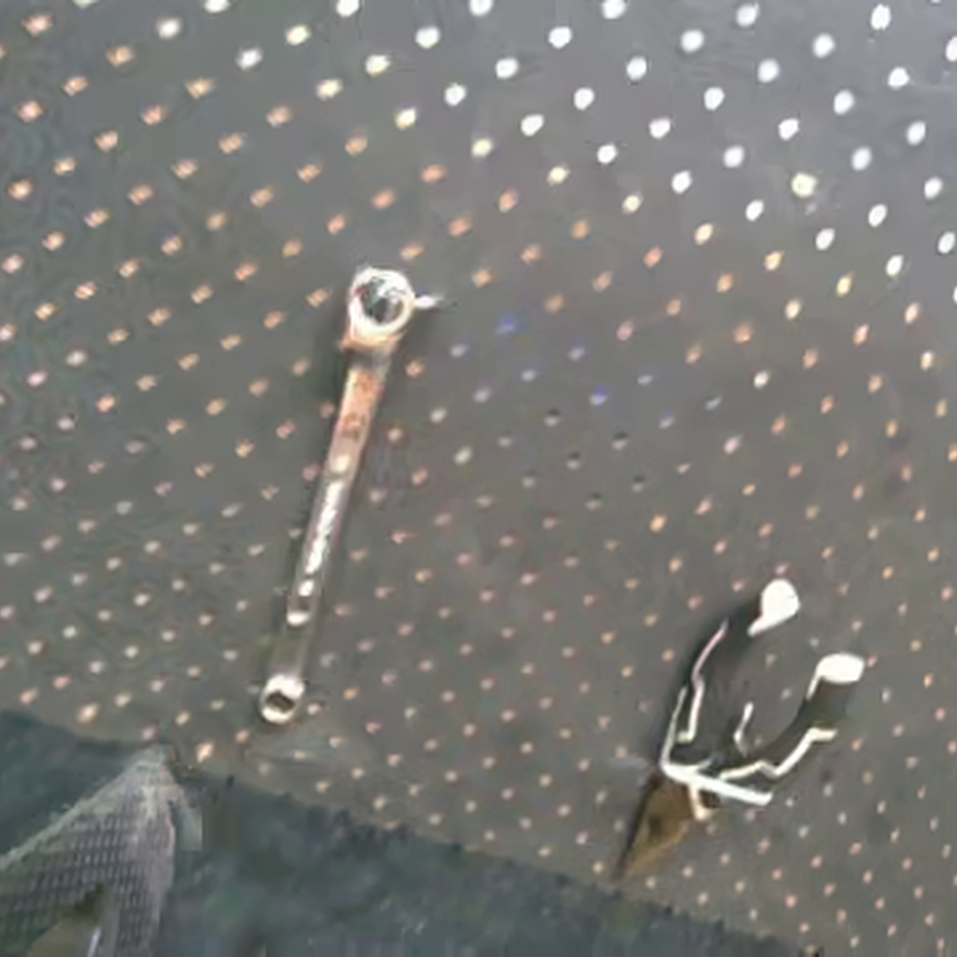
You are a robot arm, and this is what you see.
The gripper should point straight at the wrench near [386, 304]. How far must it move in each in-plane direction in cm? -> 7.3 centimetres left and 0.0 centimetres up to line up with the wrench.
The pliers: nearer than 20 centimetres to the end effector's fingertips? -> nope
How far ahead of the fingertips, along the approach axis, is the wrench in cm? -> About 20.4 centimetres along the axis.
